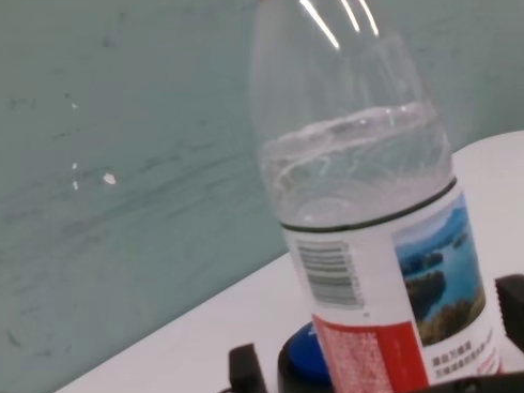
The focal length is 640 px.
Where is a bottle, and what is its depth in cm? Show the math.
Pixel: (365, 190)
Edge pixels: (268, 188), (445, 135)
Size in the image = √((445 − 268)² + (188 − 135)²) = 185 px
Real size ≈ 6.1 cm
Depth = focal length × real size / size in the image = 640 × 6.1 / 185 = 21.1 cm
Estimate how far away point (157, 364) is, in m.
0.448
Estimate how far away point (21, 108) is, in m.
0.438
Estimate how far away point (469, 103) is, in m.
0.746
